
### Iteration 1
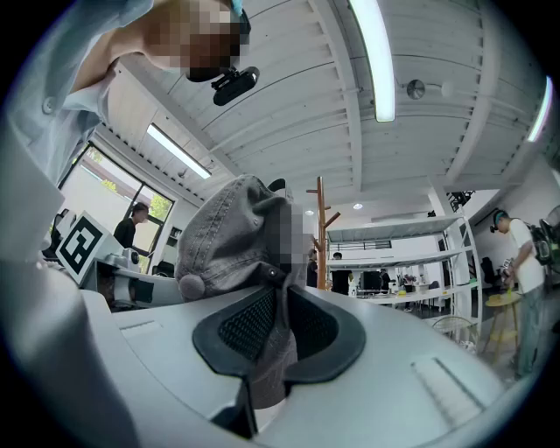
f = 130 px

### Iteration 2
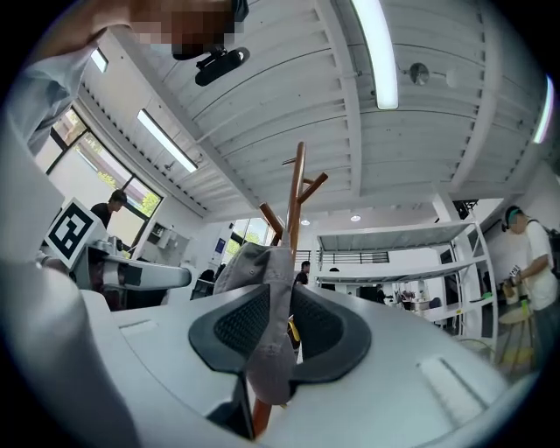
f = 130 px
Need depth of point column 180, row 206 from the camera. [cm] From the lens, point column 180, row 206 is about 310.3 centimeters away.
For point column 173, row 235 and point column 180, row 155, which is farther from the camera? Of the pair point column 173, row 235 and point column 180, row 155, the one farther out is point column 173, row 235.
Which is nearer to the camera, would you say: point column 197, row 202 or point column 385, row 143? In the depth comparison of point column 197, row 202 and point column 385, row 143, the closer one is point column 385, row 143.
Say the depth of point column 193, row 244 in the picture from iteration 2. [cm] Point column 193, row 244 in the picture from iteration 2 is at a depth of 299.9 centimeters.
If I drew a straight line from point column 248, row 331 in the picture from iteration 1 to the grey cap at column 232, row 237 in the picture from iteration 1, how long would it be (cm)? Measured in 3D, the distance from point column 248, row 331 in the picture from iteration 1 to the grey cap at column 232, row 237 in the picture from iteration 1 is 7.2 centimeters.
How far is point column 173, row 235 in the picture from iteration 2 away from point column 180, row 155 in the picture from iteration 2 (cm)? Straight-line distance, point column 173, row 235 in the picture from iteration 2 to point column 180, row 155 in the picture from iteration 2: 182.1 centimeters.
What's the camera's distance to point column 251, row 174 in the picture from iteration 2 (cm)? Point column 251, row 174 in the picture from iteration 2 has a depth from the camera of 222.6 centimeters.
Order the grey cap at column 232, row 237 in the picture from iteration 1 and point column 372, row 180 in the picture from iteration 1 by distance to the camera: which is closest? Comparing the grey cap at column 232, row 237 in the picture from iteration 1 with point column 372, row 180 in the picture from iteration 1, the nearer to the camera is the grey cap at column 232, row 237 in the picture from iteration 1.
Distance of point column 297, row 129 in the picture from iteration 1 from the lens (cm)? Relative to the camera, point column 297, row 129 in the picture from iteration 1 sits at a depth of 151.7 centimeters.
